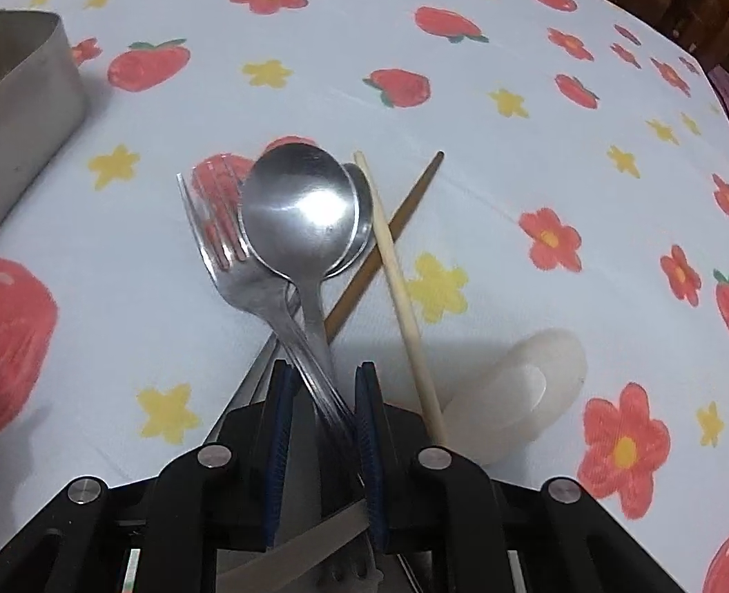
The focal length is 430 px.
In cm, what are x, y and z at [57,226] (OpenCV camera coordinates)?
(-12.7, -2.8, 14.2)

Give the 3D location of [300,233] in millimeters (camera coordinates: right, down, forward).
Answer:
(-22, -21, 143)

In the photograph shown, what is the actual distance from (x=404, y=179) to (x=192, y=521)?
15.5 cm

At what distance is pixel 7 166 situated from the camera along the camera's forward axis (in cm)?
12.7

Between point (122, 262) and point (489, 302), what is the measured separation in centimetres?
14.2

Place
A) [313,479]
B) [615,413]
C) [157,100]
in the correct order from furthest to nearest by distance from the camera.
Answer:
[157,100] → [615,413] → [313,479]

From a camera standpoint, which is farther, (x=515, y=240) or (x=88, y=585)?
(x=515, y=240)

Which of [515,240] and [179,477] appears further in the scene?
[515,240]

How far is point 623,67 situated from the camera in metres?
0.28

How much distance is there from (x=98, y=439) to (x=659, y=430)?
8.75 inches

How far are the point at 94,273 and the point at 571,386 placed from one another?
0.607ft

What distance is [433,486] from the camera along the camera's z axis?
0.07 meters

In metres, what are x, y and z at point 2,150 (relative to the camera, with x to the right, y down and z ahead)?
(-0.148, -0.059, 0.120)

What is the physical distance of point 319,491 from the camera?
0.403 feet

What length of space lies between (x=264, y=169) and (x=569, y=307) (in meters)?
0.13

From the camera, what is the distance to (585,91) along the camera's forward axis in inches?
9.63

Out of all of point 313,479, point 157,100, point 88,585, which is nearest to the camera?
point 88,585

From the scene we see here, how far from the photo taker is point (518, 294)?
164 mm

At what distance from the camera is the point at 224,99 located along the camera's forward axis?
184 mm

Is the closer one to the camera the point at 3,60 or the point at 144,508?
the point at 144,508

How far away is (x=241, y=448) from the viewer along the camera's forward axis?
0.276 feet

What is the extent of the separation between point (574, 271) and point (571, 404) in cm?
6.0

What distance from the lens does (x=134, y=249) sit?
145 millimetres
